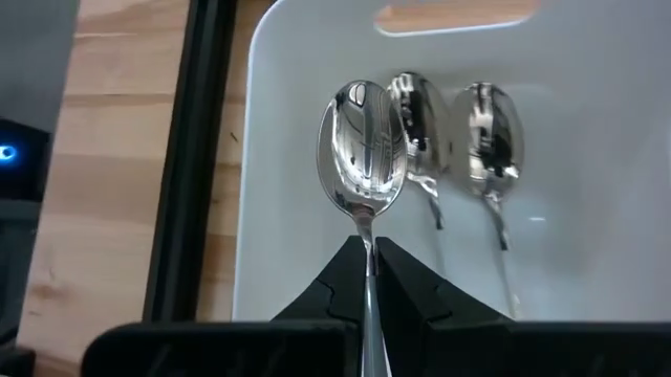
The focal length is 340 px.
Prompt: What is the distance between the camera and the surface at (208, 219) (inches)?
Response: 8.1in

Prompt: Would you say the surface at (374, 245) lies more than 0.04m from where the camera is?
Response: yep

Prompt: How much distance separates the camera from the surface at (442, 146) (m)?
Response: 0.160m

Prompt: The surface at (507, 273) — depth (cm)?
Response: 16.4cm

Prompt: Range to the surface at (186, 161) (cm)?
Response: 19.5cm

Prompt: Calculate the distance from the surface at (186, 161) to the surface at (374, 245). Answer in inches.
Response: 5.6in

